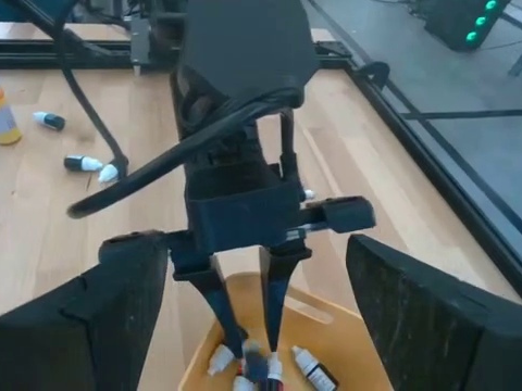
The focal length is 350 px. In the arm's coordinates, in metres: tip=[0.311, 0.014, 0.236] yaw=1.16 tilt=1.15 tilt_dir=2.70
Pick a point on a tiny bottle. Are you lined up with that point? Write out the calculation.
Tiny bottle: at (255, 353)
Going straight down, the gripper lands: below the picture
Error right in the picture ≈ 0.035 m
Error up in the picture ≈ 0.059 m
Picture right, in the arm's axes = (cos(yaw), sin(yaw)) = (cos(1.16), sin(1.16)) = (0.399, 0.917)
Picture up, in the arm's axes = (-sin(yaw), cos(yaw)) = (-0.917, 0.399)
Move = error right * picture right + error up * picture up = 0.035 * (0.399, 0.917) + 0.059 * (-0.917, 0.399) = (-0.040, 0.056) m
Target = tip + move = (0.311, 0.014) + (-0.040, 0.056) = (0.271, 0.070) m
Length of the move = sqrt((-0.040)^2 + 0.056^2) = 0.069 m
Lined up (within 0.02 m)? 0.069 >= 0.02, so no
